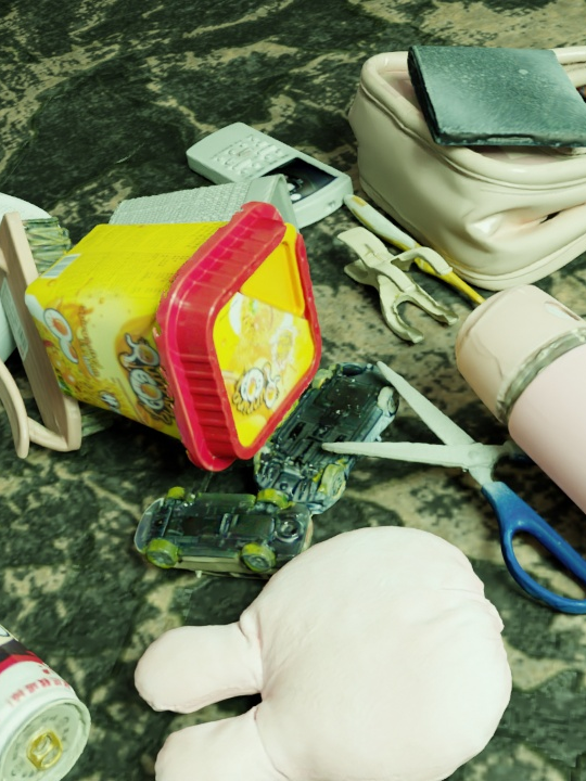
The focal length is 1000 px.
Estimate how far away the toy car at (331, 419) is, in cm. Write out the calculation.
Endpoints: (374, 365), (276, 491)
Real size: about 8.6 cm
Size in pixels = sqrt((374 - 276)^2 + (491 - 365)^2) = 160 px
Depth = focal length * real size / size in pixels = 1000 * 8.6 / 160 = 53.8 cm
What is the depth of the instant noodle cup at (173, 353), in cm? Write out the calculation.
Endpoints: (36, 331), (320, 331)
Real size: about 15.2 cm
Size in pixels = 320 - 36 = 284 px
Depth = focal length * real size / size in pixels = 1000 * 15.2 / 284 = 53.5 cm
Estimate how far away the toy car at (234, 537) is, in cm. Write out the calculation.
Endpoints: (136, 530), (312, 534)
Real size: about 8.9 cm
Size in pixels = sqrt((312 - 136)^2 + (534 - 530)^2) = 176 px
Depth = focal length * real size / size in pixels = 1000 * 8.9 / 176 = 50.6 cm
